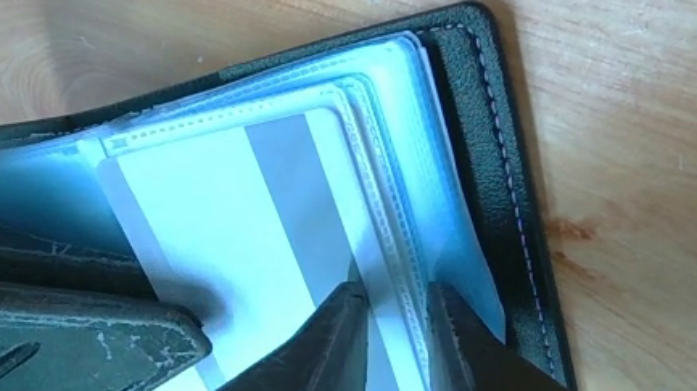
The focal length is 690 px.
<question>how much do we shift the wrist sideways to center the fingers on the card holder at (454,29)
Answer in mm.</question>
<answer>That's 15 millimetres right.</answer>
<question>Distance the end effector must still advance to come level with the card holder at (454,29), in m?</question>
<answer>Approximately 0.022 metres.</answer>
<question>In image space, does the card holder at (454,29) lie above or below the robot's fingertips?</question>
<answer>The card holder at (454,29) appears above the robot's fingertips in the picture.</answer>
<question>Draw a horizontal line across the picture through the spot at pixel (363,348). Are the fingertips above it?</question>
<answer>Yes.</answer>
